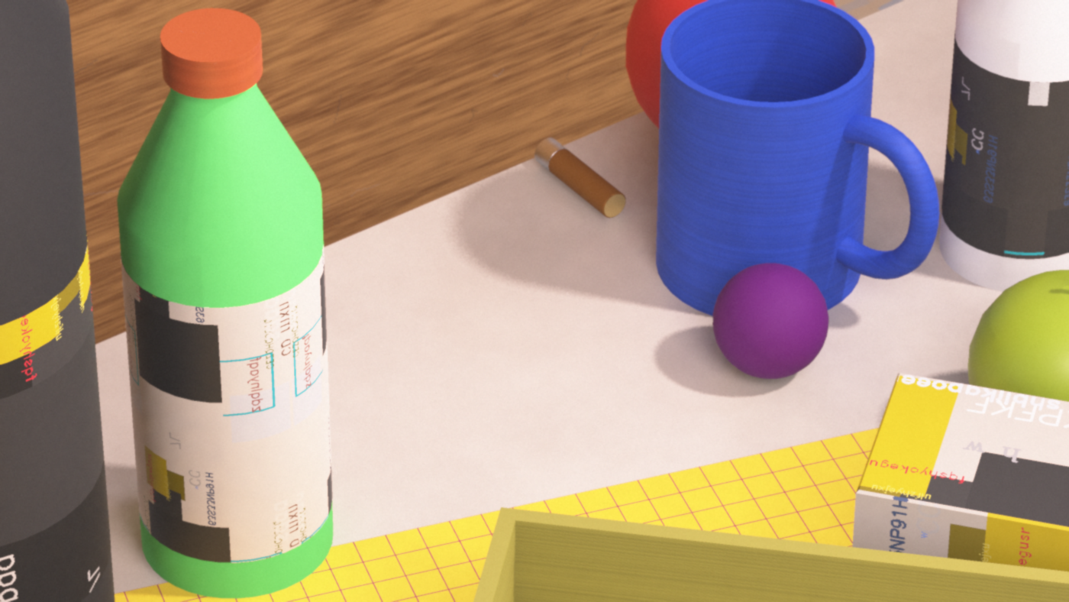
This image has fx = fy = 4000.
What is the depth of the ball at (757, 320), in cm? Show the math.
Real span: about 3.9 cm
Edges: (712, 320), (828, 320)
Span in the image = 828 - 712 = 116 px
Distance = focal length * real span / span in the image = 4000 * 3.9 / 116 = 134.5 cm
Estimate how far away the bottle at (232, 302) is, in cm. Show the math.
Real span: about 6.2 cm
Edges: (125, 310), (324, 296)
Span in the image = sqrt((324 - 125)^2 + (310 - 296)^2) = 199 px
Distance = focal length * real span / span in the image = 4000 * 6.2 / 199 = 124.6 cm
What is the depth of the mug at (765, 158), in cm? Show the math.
Real span: about 9.6 cm
Edges: (658, 158), (923, 158)
Span in the image = 923 - 658 = 265 px
Distance = focal length * real span / span in the image = 4000 * 9.6 / 265 = 144.9 cm
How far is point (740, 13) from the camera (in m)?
1.412
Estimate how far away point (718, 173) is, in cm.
137.3
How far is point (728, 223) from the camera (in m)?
1.383
